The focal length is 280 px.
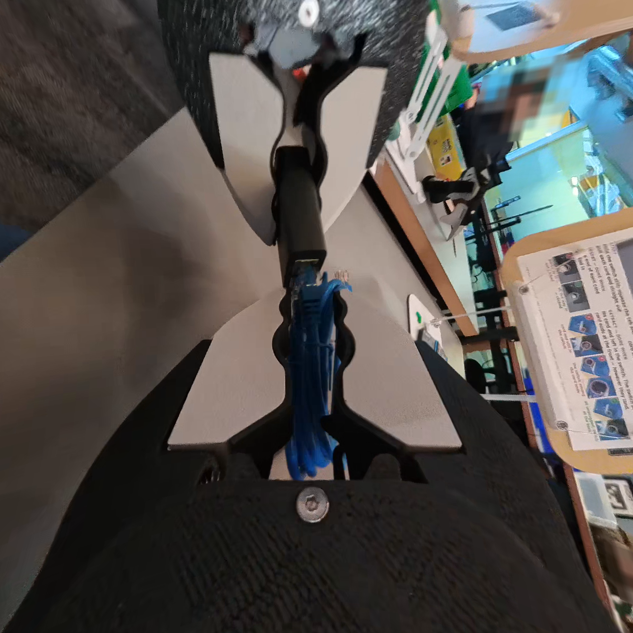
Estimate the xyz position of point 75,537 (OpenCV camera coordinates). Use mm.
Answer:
(-42, 39, 50)

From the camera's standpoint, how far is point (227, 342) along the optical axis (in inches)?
3.67

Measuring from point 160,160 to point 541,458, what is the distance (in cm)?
178.2

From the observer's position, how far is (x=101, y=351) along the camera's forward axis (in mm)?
138

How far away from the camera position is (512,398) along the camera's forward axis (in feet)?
1.48

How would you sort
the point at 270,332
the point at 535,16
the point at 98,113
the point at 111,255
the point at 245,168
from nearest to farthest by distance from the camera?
the point at 270,332 → the point at 245,168 → the point at 111,255 → the point at 535,16 → the point at 98,113

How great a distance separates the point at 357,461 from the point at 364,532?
2.9 centimetres

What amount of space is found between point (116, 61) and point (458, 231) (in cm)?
121.0

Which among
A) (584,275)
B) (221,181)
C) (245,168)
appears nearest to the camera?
(245,168)

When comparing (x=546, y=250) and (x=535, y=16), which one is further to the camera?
(x=546, y=250)

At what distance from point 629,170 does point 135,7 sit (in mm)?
5754

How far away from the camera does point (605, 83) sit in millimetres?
4479

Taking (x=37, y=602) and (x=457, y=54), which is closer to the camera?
(x=37, y=602)

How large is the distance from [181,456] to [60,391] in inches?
4.11

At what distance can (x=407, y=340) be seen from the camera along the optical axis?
9.6 centimetres

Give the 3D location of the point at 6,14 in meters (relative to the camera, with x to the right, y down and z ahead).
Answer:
(-0.803, -0.781, 0.694)

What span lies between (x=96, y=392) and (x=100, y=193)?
10.7 cm

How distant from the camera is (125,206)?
0.16 meters

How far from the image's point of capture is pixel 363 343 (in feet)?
0.31

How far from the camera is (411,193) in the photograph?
49.8 centimetres

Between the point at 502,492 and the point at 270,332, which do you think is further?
the point at 270,332

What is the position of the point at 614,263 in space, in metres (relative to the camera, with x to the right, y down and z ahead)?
(0.398, -0.073, 0.376)

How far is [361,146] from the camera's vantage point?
0.13 m
